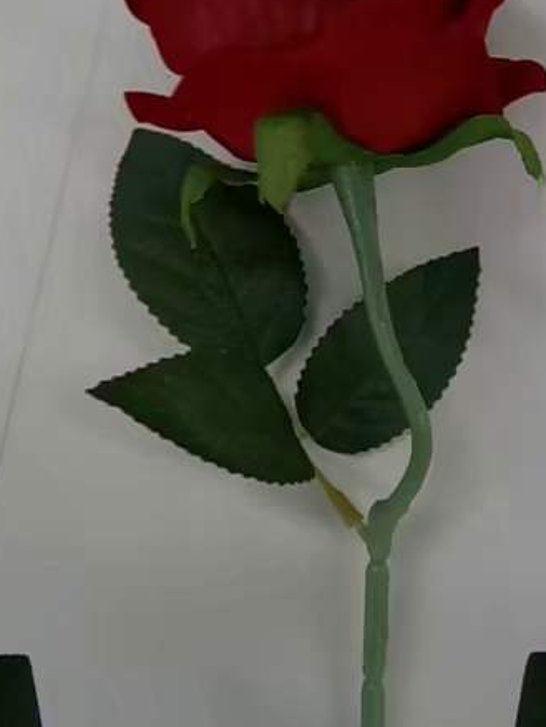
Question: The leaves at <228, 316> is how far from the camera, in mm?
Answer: 158mm.

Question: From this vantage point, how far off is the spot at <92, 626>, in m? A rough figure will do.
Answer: 0.19m.

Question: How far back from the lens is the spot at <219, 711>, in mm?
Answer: 177mm.

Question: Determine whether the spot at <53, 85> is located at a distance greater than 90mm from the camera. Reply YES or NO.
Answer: YES.

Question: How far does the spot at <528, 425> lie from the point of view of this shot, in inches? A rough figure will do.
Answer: 6in.

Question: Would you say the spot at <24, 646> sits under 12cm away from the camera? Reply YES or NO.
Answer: NO.

